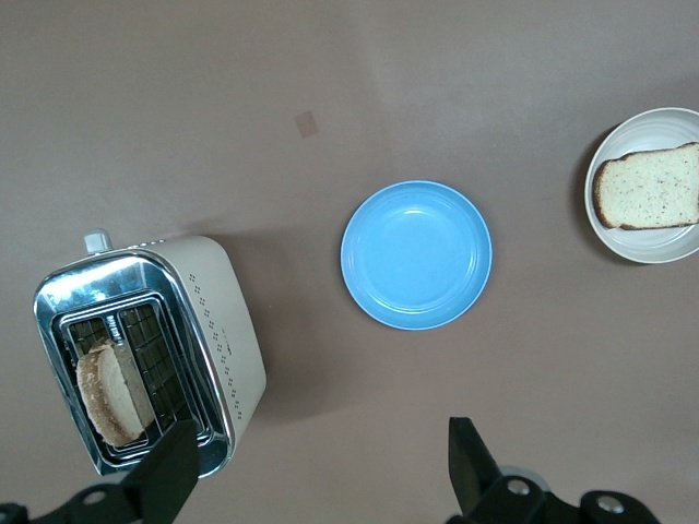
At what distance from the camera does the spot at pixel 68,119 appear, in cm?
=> About 55.2 cm
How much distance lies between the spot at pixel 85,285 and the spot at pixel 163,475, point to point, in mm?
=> About 345 mm
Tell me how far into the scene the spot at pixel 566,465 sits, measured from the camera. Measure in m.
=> About 0.625 m
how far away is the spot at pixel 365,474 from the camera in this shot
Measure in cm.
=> About 63.0 cm
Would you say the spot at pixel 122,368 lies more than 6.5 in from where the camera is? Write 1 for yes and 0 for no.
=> 1
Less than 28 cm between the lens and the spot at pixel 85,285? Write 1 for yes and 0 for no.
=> 0
